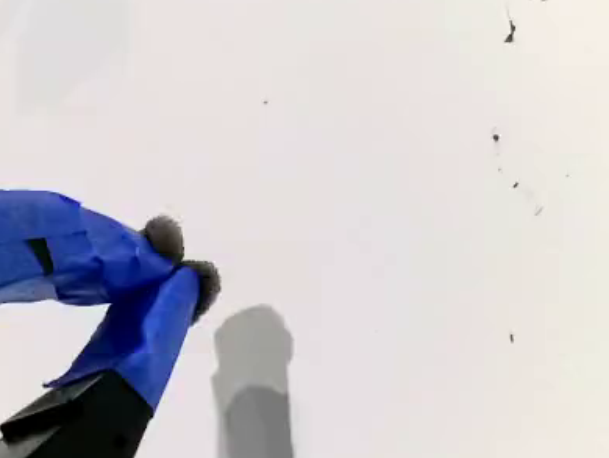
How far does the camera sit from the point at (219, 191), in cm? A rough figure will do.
Close to 17 centimeters.

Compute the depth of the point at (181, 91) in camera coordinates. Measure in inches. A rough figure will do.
Its depth is about 8 inches.

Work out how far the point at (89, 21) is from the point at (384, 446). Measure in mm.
They're about 171 millimeters apart.

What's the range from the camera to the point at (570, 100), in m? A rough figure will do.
Looks like 0.13 meters.

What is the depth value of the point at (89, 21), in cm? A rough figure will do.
Depth: 23 centimeters.

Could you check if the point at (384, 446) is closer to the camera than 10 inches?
yes

